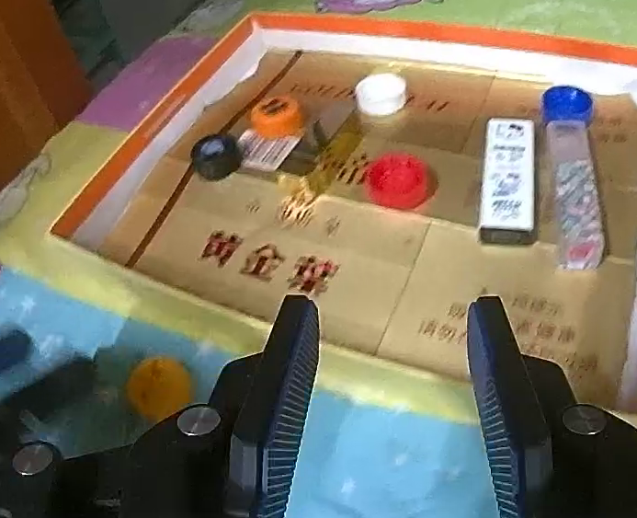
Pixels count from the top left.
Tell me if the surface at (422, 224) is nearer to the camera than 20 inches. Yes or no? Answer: yes
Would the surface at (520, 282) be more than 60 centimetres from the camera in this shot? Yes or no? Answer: no
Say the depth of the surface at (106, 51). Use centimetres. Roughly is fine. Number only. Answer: 175
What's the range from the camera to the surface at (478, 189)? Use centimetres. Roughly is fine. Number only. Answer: 28
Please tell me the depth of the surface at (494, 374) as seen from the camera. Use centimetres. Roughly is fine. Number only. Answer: 9
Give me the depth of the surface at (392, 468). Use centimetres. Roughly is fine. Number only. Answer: 21
